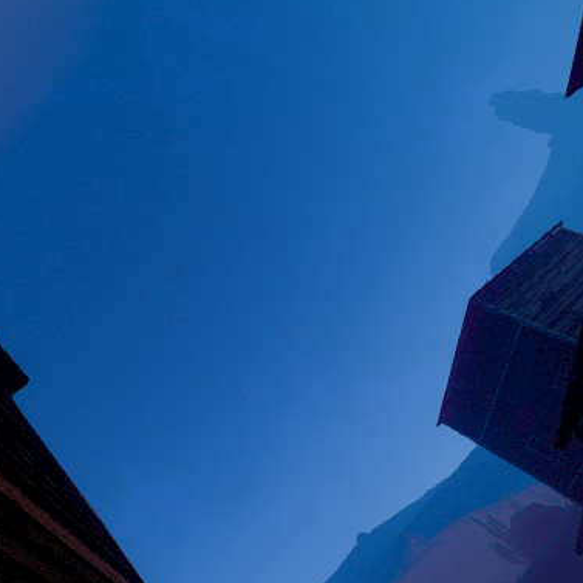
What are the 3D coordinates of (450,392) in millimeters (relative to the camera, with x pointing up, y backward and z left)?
(-5224, -26045, -7598)

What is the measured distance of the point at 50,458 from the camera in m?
3.89

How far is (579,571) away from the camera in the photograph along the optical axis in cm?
3697

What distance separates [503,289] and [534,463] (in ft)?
27.3

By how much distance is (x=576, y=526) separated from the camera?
4020cm

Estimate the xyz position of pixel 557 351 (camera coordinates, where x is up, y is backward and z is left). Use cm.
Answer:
(-255, -2123, -1007)

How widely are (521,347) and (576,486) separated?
7.03m

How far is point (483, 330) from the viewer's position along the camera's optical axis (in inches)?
909

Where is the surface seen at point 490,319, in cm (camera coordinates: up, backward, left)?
(-137, -2260, -810)

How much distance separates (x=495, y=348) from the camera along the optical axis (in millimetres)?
23090

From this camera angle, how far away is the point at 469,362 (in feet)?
80.1

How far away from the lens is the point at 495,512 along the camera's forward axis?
7341 centimetres

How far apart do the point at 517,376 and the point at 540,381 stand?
911mm

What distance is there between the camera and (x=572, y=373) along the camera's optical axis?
26.1 feet

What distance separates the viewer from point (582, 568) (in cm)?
3696
